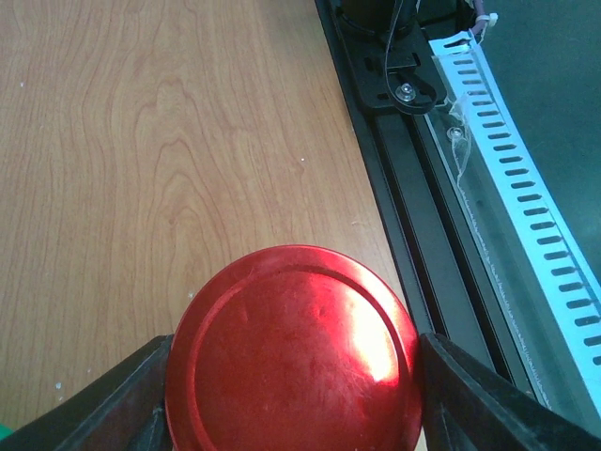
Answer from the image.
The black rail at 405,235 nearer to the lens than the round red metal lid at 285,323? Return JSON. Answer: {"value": false}
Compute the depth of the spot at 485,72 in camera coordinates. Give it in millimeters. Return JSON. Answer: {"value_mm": 311}
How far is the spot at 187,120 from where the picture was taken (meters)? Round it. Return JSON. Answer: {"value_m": 0.28}
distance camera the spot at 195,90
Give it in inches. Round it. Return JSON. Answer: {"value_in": 12}
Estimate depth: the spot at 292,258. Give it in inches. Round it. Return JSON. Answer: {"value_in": 4}
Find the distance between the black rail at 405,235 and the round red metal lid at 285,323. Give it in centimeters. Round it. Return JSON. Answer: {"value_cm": 18}
